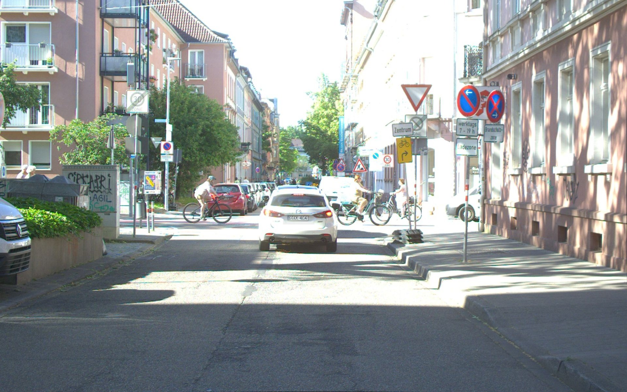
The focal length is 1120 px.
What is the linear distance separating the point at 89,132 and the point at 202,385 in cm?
4231

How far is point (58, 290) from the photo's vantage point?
16.5 m

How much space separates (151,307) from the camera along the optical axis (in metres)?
14.3

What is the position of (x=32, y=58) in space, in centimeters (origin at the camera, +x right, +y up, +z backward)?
(-1338, 634, -5370)

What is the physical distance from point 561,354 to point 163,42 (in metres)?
62.5

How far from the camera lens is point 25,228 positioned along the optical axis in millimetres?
15071

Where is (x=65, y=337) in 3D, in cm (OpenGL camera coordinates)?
(-253, -149, -1149)

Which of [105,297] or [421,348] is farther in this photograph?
[105,297]

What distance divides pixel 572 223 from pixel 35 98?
2891 cm

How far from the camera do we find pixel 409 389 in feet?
28.2

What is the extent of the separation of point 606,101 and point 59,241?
31.3 ft

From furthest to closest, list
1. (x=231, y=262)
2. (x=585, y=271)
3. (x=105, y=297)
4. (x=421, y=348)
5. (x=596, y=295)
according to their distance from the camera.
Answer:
(x=231, y=262) → (x=585, y=271) → (x=105, y=297) → (x=596, y=295) → (x=421, y=348)

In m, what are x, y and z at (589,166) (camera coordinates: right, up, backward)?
(5.00, 0.46, -20.09)

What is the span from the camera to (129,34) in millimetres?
59759

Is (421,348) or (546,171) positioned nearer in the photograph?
(421,348)

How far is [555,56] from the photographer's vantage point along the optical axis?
2310 cm

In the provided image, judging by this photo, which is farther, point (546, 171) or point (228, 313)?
point (546, 171)

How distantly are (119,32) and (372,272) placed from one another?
128 feet

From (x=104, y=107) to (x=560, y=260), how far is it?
1447 inches

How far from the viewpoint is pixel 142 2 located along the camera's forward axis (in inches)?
2143

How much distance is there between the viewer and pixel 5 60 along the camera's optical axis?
148 ft

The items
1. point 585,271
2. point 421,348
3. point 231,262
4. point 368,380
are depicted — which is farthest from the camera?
point 231,262

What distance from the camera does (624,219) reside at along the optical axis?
57.1 feet
